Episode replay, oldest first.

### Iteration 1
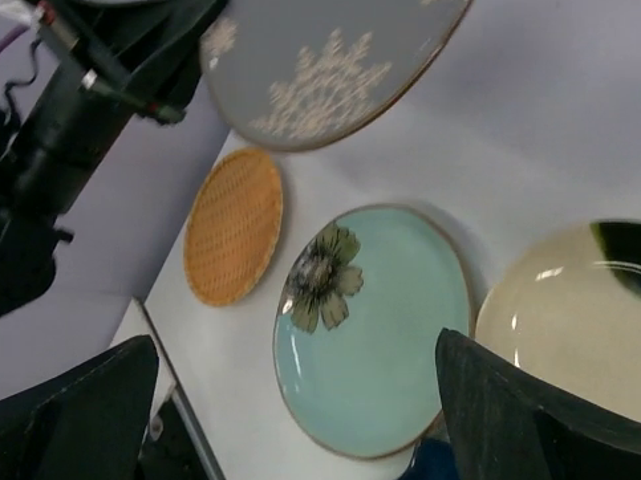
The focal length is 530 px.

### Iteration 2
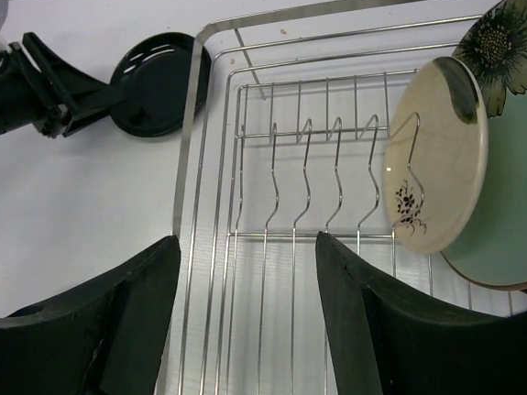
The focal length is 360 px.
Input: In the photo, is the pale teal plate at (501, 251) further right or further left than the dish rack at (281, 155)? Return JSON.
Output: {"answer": "right"}
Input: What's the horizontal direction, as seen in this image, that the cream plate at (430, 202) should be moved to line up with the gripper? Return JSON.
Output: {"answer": "left"}
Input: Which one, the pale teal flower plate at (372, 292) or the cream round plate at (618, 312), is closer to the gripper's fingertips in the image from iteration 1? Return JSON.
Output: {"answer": "cream round plate"}
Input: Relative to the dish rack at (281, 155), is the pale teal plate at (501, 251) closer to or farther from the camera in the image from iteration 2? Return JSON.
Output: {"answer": "closer"}
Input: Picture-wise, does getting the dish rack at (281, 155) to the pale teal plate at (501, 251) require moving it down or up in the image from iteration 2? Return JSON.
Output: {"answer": "down"}
